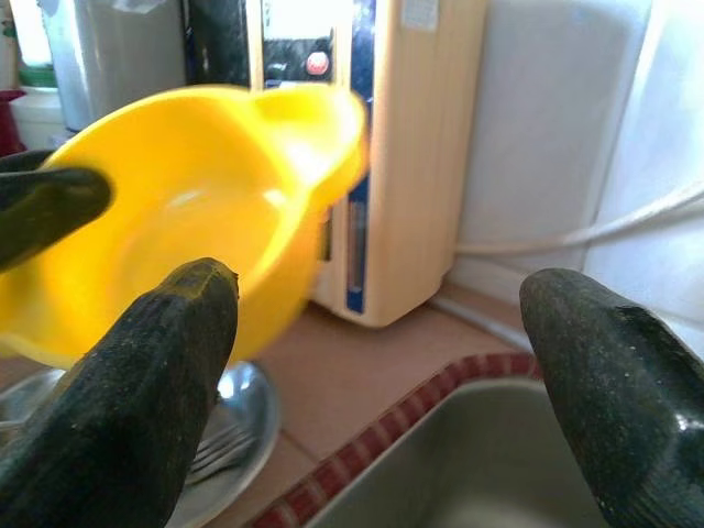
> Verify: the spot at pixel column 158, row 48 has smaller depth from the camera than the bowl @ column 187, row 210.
no
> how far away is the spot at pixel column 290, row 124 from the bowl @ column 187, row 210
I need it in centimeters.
6.8 centimeters
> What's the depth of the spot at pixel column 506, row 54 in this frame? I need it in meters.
0.389 meters
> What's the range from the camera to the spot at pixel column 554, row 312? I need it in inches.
3.3 inches
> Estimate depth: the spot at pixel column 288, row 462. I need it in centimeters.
24.9 centimeters
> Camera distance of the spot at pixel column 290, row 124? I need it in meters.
0.170 meters
